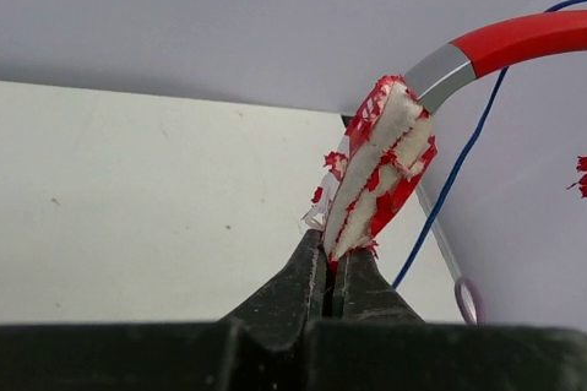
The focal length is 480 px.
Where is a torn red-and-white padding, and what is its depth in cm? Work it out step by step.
Pixel: (381, 159)
Endpoints: (337, 151), (407, 198)
Apparent size = √((407 - 337)² + (198 - 151)²) = 84 px
True size ≈ 2.1 cm
Depth = focal length · true size / apparent size = 480 · 2.1 / 84 = 12.0 cm
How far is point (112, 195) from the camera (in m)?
0.592
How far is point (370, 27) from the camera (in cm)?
73.4
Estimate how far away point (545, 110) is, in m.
0.792
